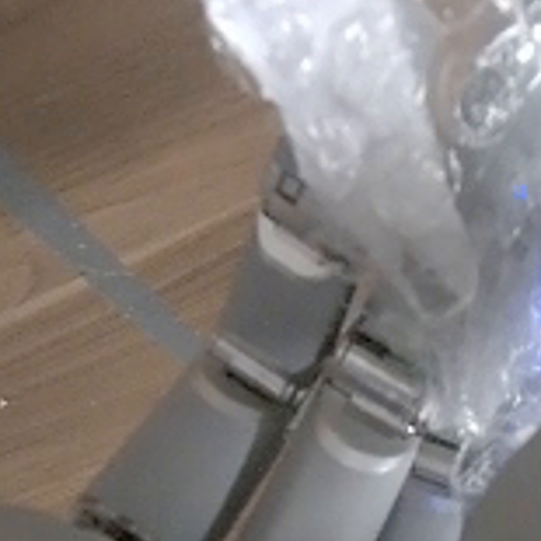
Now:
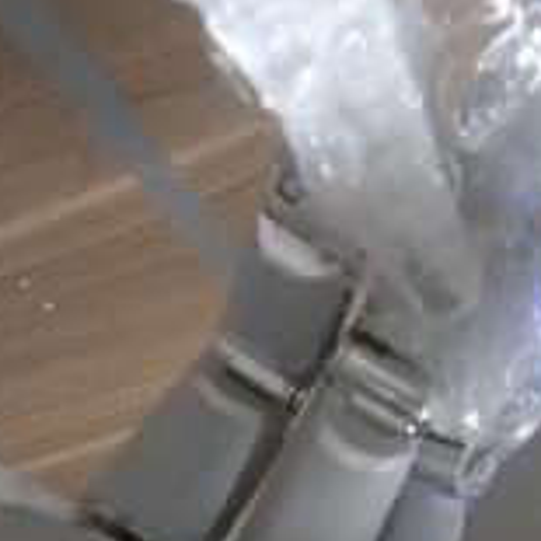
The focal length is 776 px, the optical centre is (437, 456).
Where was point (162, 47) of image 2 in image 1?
[105, 162]
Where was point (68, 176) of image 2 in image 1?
[18, 285]
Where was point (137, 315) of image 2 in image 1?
[95, 402]
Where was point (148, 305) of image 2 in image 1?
[105, 392]
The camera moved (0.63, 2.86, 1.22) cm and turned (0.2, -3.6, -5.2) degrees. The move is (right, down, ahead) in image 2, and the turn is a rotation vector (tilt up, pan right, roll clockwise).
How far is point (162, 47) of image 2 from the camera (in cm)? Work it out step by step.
Same point in image 1: (105, 162)
Lens distortion: small, but non-square pixels can throw off triangulation
Depth by eye ≈ 29.0 cm
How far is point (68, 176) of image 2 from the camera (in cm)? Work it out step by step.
Same point in image 1: (18, 285)
Lens distortion: small, but non-square pixels can throw off triangulation
Depth by eye ≈ 33.1 cm
